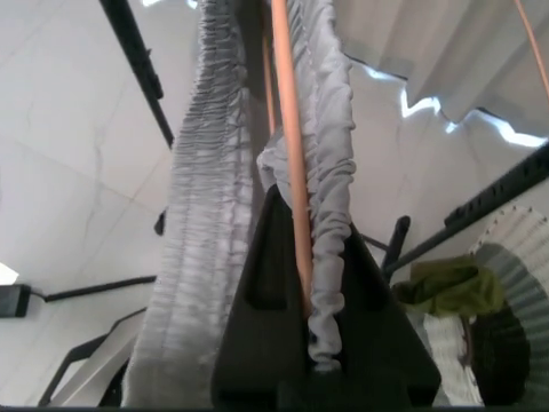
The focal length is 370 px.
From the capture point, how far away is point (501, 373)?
1033 millimetres

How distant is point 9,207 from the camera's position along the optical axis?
1.259 m

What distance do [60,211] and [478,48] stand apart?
1490 millimetres

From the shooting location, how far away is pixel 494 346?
3.520 ft

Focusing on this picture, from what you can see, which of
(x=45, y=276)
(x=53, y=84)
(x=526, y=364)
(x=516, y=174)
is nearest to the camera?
(x=516, y=174)

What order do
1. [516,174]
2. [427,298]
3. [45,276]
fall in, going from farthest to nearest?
1. [45,276]
2. [427,298]
3. [516,174]

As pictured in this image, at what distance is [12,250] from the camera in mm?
1208

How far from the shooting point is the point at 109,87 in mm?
1452

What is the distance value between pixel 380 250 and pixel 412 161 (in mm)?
370

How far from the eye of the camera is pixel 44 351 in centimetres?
110.0

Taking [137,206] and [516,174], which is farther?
[137,206]

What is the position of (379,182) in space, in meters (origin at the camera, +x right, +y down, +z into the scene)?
(0.373, -0.084, 1.341)

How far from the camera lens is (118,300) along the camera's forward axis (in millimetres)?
1166

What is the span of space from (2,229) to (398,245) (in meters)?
1.323

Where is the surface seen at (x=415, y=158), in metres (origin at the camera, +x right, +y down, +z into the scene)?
(0.520, -0.175, 1.382)

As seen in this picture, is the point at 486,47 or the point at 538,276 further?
the point at 486,47

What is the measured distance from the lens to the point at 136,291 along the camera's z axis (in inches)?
46.38

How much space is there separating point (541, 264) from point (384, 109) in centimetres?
80.4

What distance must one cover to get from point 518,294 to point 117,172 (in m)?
1.297

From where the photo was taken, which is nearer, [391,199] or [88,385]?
[88,385]

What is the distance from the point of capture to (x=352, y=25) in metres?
1.393

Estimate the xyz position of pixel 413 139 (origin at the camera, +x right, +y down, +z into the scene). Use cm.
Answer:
(52.3, -25.3, 141.3)

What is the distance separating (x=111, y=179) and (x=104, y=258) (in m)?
0.285
